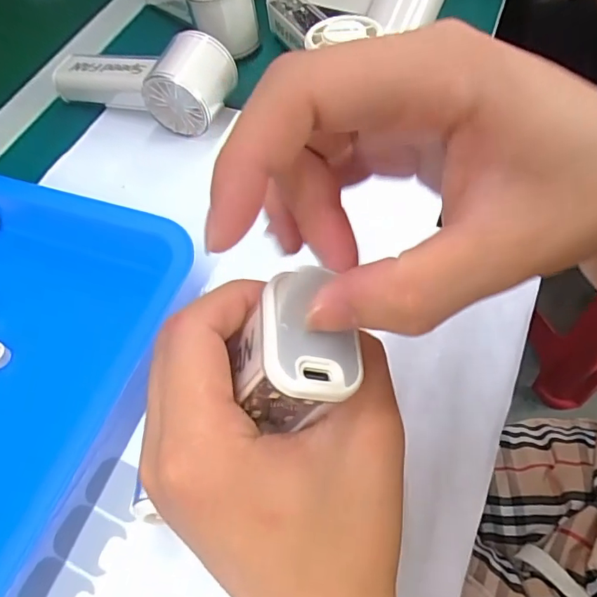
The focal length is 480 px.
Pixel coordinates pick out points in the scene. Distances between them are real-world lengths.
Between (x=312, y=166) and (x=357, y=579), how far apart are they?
0.383ft

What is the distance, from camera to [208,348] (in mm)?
141

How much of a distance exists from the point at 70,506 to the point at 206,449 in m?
0.17

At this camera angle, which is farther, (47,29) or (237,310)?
(47,29)

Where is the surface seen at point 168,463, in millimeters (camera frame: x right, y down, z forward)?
(-35, 44, 130)

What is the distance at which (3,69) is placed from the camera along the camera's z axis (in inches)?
42.30

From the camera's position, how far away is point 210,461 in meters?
0.13

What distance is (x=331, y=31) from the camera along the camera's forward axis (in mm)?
347

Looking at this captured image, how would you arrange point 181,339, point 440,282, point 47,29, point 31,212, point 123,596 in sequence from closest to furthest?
point 440,282 < point 181,339 < point 123,596 < point 31,212 < point 47,29

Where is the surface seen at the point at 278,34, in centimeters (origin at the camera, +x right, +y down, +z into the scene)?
(-1.8, -23.6, 43.1)

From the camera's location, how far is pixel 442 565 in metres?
0.23

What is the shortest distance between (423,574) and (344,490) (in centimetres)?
12.6

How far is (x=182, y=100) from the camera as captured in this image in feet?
1.19

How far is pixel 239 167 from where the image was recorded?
11.2 centimetres

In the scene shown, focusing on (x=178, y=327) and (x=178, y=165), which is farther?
(x=178, y=165)

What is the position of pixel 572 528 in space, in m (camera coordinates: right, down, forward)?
(0.192, 0.161, 0.337)

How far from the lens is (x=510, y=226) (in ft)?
0.39

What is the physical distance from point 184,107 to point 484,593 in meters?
0.40

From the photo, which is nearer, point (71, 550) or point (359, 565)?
point (359, 565)

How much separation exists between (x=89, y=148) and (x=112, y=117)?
3.4 centimetres

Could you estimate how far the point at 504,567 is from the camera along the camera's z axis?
0.34 meters

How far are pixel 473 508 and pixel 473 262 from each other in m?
0.17

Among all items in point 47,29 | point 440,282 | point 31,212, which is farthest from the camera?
point 47,29
